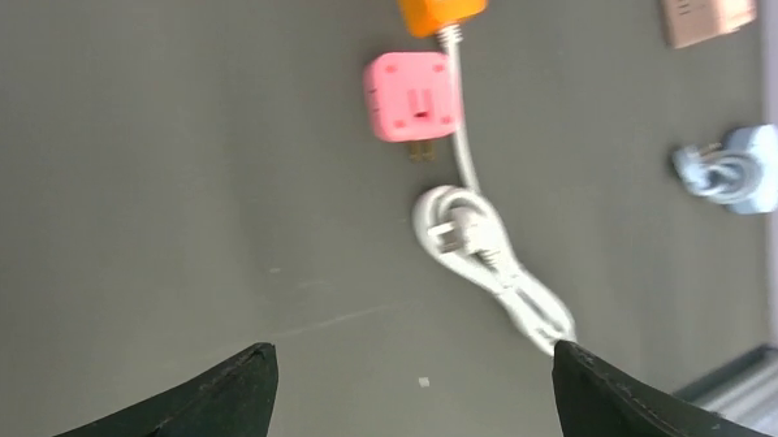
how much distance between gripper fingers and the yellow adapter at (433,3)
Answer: 28.2 cm.
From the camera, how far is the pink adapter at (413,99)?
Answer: The camera is 34.7 cm from the pink adapter at (413,99).
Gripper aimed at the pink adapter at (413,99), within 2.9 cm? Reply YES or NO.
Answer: NO.
